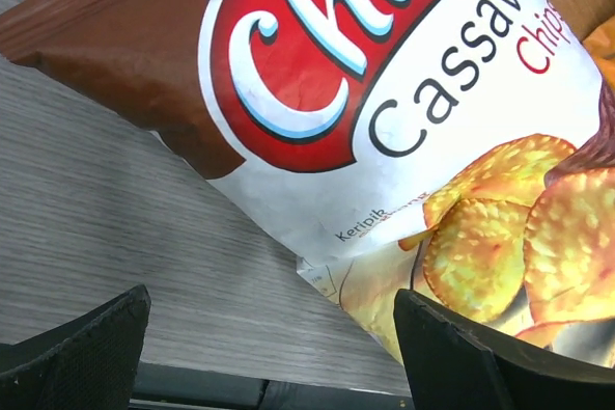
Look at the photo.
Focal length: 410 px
The separation between the fingertips and the brown-white barbecue chips bag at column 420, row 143 measures 7 cm.
